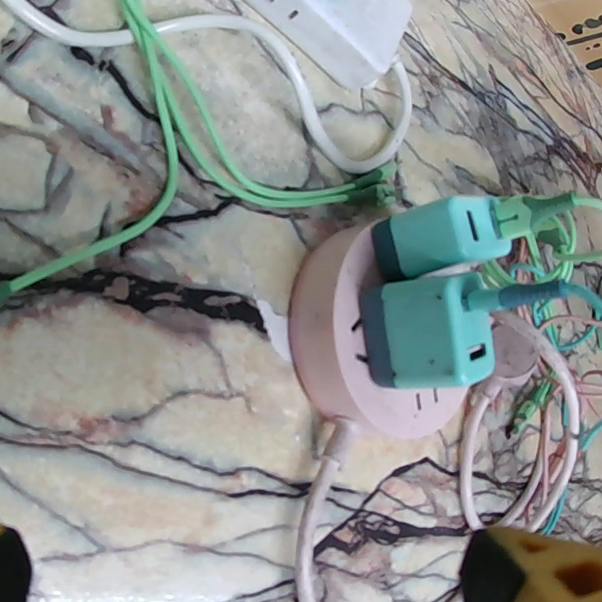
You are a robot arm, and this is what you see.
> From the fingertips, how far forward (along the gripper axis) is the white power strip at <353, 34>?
203 mm
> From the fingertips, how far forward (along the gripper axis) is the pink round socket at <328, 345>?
113 mm
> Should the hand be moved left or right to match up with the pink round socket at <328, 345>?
Right
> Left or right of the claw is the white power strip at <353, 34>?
Right
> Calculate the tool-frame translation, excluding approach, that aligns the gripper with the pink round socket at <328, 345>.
41 mm right and 27 mm down
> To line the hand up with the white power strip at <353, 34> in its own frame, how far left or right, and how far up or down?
65 mm right and 91 mm up
